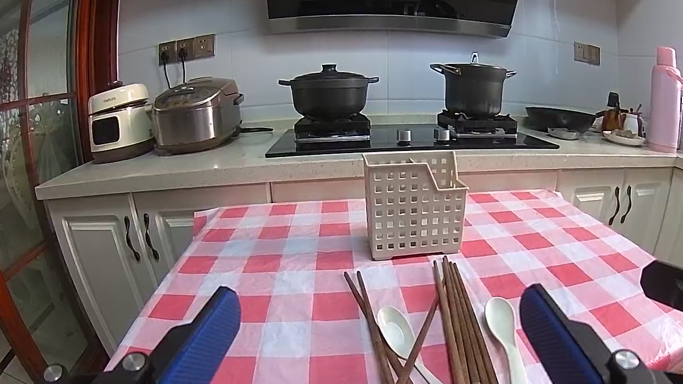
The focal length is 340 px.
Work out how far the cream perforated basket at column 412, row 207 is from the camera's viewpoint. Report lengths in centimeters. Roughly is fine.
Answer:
Approximately 48 cm.
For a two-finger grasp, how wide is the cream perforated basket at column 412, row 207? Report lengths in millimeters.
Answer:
Close to 145 mm.
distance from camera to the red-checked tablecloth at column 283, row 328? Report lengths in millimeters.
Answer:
355 mm or so.
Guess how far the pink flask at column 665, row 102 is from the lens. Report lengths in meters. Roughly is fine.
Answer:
That's 0.86 m.
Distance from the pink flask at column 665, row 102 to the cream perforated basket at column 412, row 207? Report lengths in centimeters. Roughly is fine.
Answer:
Estimated: 110 cm.
